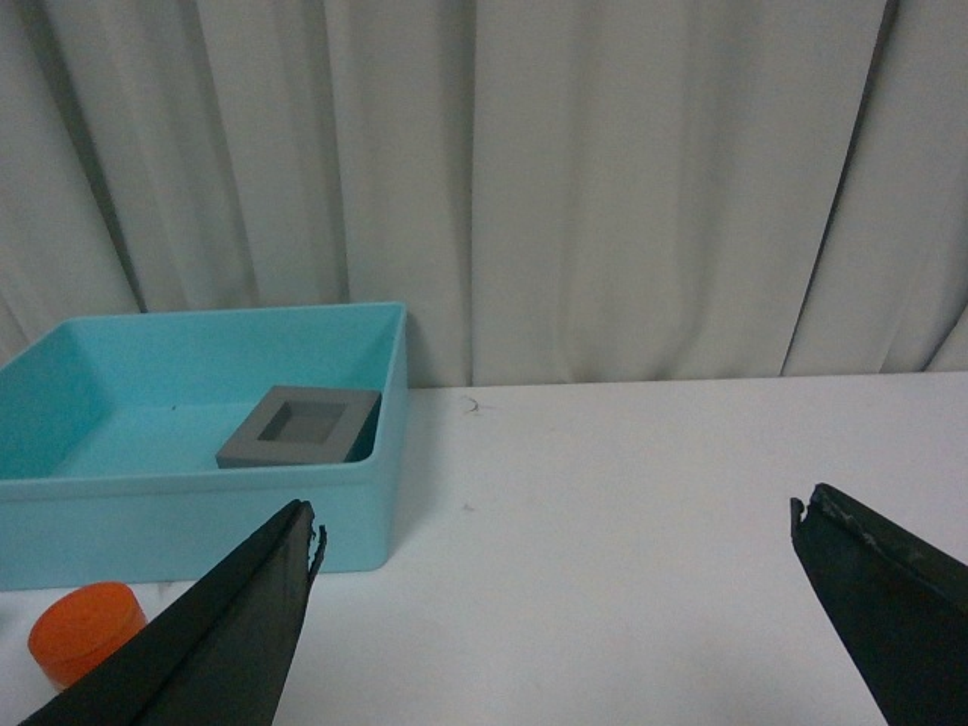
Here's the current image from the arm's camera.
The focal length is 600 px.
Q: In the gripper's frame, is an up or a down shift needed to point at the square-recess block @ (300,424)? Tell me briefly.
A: It's down in the gripper's frame.
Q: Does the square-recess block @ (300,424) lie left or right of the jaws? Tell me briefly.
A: Left.
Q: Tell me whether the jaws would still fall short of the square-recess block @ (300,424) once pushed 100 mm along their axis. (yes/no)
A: Yes
